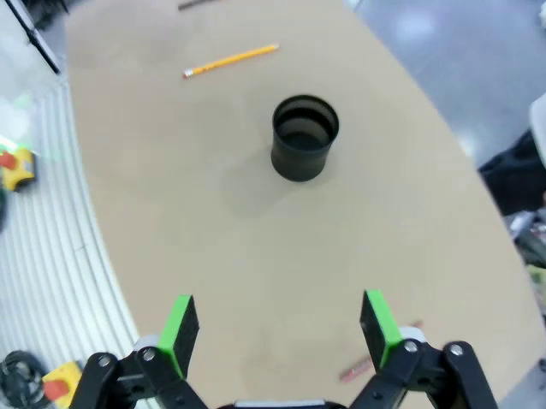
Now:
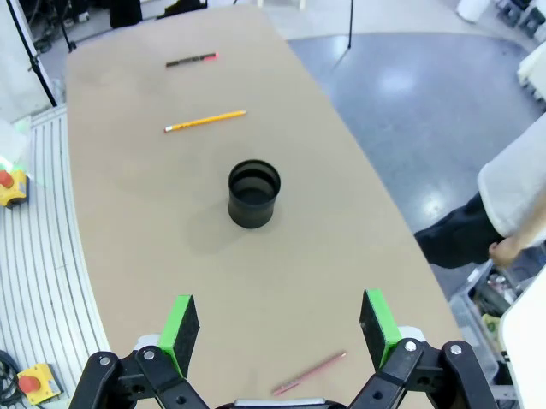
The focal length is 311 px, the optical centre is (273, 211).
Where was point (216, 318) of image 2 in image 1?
[269, 295]
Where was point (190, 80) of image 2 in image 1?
[208, 19]
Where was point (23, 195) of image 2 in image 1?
[31, 174]
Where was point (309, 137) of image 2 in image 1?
[357, 71]
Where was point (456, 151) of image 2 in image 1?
[489, 92]
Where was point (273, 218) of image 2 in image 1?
[327, 167]
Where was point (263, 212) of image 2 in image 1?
[316, 161]
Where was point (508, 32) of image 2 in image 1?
out of view
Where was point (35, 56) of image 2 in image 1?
[32, 28]
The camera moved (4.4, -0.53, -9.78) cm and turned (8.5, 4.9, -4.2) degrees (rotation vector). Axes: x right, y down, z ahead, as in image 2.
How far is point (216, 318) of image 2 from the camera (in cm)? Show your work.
In image 1: (269, 295)
Lens distortion: too large to triangulate
Depth by eye ≈ 48.4 cm
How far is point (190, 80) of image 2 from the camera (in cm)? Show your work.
In image 1: (208, 19)
Lens distortion: too large to triangulate
Depth by eye ≈ 68.0 cm
